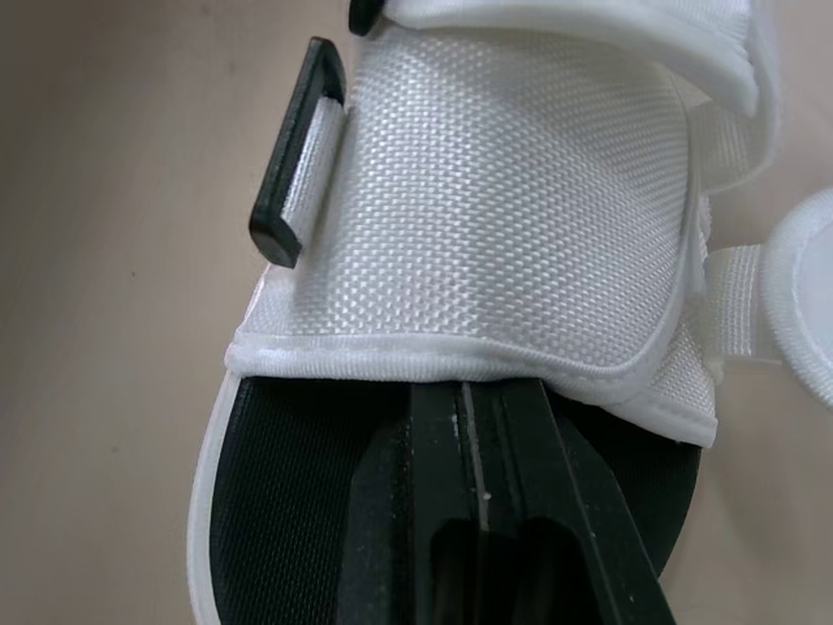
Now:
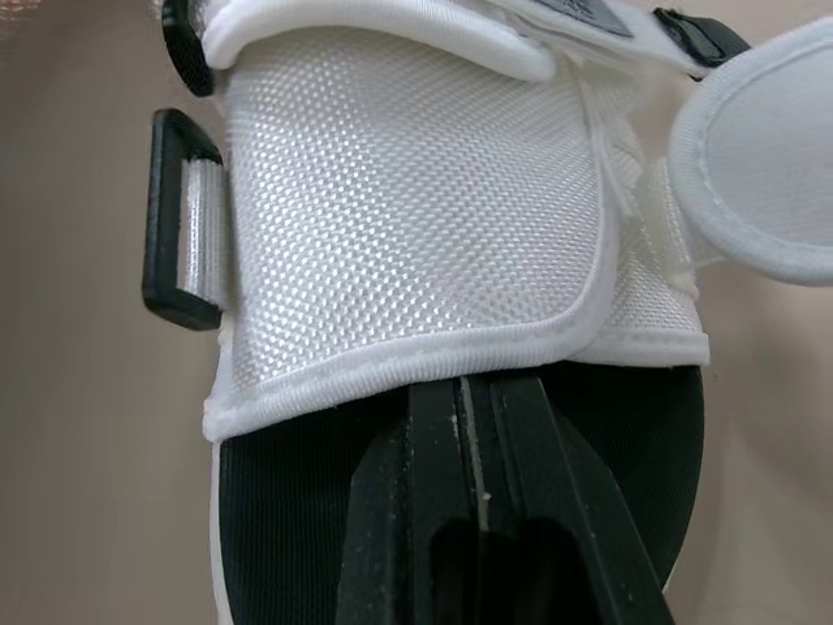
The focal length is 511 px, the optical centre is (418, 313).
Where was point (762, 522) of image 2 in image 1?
[702, 535]
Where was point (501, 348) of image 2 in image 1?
[553, 372]
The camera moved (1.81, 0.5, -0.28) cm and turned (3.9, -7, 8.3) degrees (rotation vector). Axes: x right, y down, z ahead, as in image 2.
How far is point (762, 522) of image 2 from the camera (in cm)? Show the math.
Match in image 1: (702, 535)
Lens distortion: small
Corrected for the turn = (702, 535) rotated by (-3.9, 7, -8.3) degrees = (838, 545)
Disparity in x = 838 − 762 = 76 px
Pixels from centre = 838 − 418 = 420 px
Depth = (focal length × move right − pixels from centre × move ahead) / disparity = (511 × 1.81 − 420 × (-0.28)) / 76 = (924.91 − (-117.6)) / 76 = 1042.51 / 76 = 13.7 cm
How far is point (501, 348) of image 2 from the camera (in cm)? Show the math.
Match in image 1: (553, 372)
Lens distortion: small
Corrected for the turn = (553, 372) rotated by (-3.9, 7, -8.3) degrees = (634, 385)
Disparity in x = 634 − 501 = 133 px
Pixels from centre = 634 − 418 = 216 px
Depth = (focal length × move right − pixels from centre × move ahead) / disparity = (511 × 1.81 − 216 × (-0.28)) / 133 = (924.91 − (-60.48)) / 133 = 985.39 / 133 = 7.4 cm
